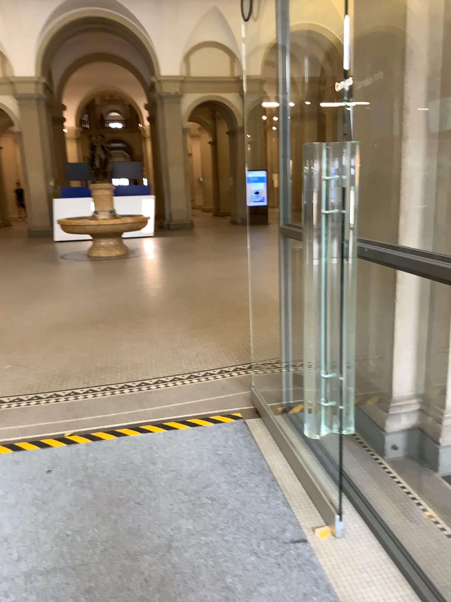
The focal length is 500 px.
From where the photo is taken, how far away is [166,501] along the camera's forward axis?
230cm

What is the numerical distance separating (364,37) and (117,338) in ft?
10.7

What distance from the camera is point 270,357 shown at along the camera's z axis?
403cm

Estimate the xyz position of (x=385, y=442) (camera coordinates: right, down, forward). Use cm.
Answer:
(83, 74, 261)

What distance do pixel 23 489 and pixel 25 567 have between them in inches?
22.3

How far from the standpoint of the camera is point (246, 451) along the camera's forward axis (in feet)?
8.81

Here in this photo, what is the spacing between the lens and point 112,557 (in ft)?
6.43

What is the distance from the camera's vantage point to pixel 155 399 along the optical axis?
11.2 ft

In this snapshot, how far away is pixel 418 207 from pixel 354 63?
3.00 feet

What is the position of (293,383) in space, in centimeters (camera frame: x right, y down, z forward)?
(46, 57, 343)

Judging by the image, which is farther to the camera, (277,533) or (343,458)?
(343,458)

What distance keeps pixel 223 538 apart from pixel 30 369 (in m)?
2.57

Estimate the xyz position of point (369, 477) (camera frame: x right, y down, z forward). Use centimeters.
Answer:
(69, 86, 242)

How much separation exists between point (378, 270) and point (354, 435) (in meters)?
0.91

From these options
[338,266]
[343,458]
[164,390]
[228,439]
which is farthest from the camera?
[164,390]

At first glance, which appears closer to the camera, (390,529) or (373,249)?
(373,249)

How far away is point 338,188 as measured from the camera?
1843 millimetres

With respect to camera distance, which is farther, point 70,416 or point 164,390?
point 164,390

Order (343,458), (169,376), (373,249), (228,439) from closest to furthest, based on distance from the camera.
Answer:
(373,249)
(343,458)
(228,439)
(169,376)

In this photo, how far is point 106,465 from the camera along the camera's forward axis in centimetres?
261

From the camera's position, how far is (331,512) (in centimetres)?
209

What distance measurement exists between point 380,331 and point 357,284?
0.29 metres

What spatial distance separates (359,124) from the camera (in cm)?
268
